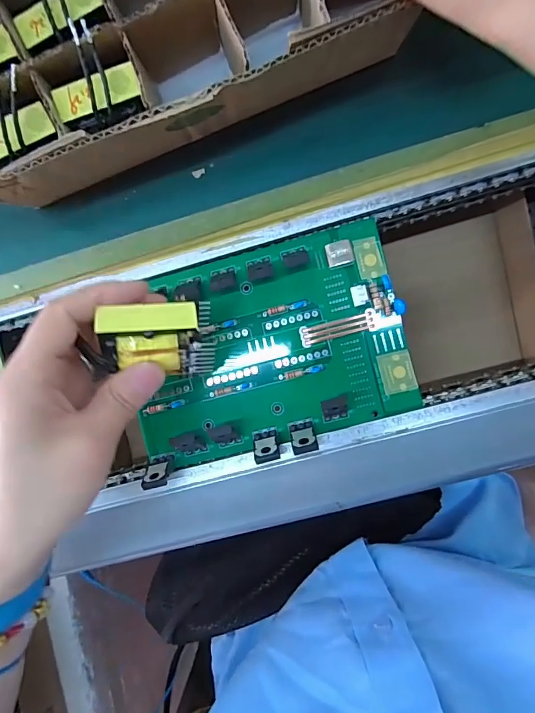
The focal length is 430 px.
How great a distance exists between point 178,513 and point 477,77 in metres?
0.31

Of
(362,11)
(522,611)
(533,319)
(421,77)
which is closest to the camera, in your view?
(362,11)

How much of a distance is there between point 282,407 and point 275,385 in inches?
0.58

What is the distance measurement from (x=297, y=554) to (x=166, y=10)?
0.39 metres

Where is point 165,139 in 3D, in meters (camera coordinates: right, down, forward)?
(-0.062, -0.131, 0.258)

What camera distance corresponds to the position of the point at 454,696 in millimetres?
196

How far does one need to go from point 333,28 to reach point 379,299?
138mm

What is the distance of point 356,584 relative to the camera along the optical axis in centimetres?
27.1

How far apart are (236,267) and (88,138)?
0.11 m

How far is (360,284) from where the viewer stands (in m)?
0.26

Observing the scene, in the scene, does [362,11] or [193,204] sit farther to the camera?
[193,204]

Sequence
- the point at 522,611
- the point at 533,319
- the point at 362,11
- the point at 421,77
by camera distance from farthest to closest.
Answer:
the point at 533,319 > the point at 421,77 > the point at 522,611 > the point at 362,11

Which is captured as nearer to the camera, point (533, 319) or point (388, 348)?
point (388, 348)

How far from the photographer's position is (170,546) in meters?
0.27

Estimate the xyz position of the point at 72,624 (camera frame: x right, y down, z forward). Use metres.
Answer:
(-0.248, 0.341, 0.542)

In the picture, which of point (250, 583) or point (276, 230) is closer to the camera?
point (276, 230)

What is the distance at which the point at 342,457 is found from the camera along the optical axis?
10.34 inches

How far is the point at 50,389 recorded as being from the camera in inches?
7.36

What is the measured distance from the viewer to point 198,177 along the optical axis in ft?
0.87

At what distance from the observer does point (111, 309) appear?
0.20 meters

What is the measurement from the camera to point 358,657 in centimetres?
23.0

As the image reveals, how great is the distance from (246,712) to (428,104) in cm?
35.2

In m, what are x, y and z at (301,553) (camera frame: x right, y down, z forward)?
(0.030, 0.177, 0.382)
